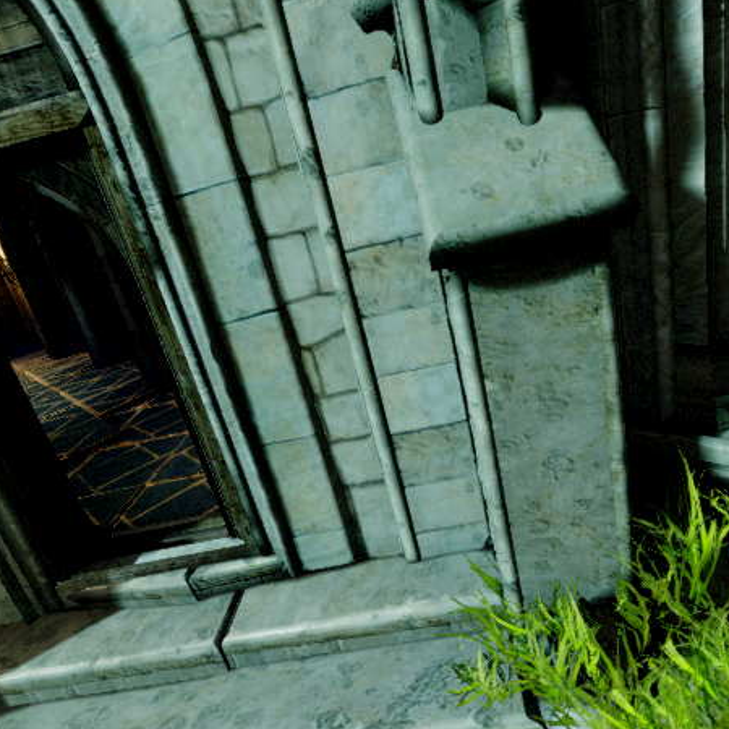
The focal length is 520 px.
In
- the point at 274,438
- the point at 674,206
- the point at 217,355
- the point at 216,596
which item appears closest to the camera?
the point at 674,206

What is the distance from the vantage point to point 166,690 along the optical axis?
115 inches

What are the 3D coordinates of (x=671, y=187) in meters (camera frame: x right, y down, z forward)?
(1.38, -0.79, 2.29)

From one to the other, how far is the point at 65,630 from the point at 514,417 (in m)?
3.16

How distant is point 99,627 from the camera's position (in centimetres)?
327

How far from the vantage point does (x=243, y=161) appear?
2486 mm

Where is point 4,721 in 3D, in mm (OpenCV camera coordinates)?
(-2065, 2052, 3019)

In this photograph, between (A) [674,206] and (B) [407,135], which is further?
(A) [674,206]

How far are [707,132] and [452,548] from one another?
2.46m

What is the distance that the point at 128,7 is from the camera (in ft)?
7.46

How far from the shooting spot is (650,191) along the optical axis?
2214 mm

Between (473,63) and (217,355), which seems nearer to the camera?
(473,63)

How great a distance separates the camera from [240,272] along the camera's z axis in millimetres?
2628

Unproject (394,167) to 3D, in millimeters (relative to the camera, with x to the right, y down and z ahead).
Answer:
(142, -907, 2396)

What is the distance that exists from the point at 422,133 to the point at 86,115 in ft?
5.36

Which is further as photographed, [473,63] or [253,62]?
[253,62]

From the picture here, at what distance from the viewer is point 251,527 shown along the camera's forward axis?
10.4 feet

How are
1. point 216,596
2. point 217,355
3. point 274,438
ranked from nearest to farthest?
1. point 217,355
2. point 274,438
3. point 216,596

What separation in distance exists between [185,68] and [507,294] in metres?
1.75

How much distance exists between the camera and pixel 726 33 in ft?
6.63

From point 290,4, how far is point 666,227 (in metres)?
1.87

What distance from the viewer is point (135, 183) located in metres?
2.54

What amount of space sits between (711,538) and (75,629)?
363cm
